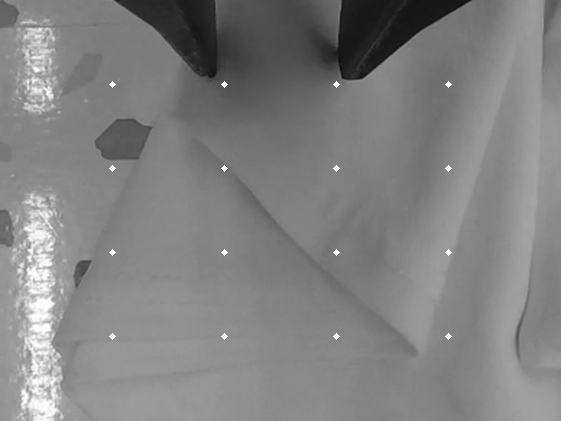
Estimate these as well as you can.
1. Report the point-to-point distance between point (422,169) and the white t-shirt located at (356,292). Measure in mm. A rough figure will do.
About 36 mm, straight-line.
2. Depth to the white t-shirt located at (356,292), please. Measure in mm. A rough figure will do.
Its depth is about 149 mm.
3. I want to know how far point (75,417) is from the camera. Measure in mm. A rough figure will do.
That's 148 mm.
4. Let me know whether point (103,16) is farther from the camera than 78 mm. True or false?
true
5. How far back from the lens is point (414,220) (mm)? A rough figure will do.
144 mm from the camera.
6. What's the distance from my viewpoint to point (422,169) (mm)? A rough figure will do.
It's roughly 146 mm from the lens.
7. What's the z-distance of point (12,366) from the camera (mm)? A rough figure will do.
Estimated at 146 mm.
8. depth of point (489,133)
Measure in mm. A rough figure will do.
The camera is 143 mm from point (489,133).
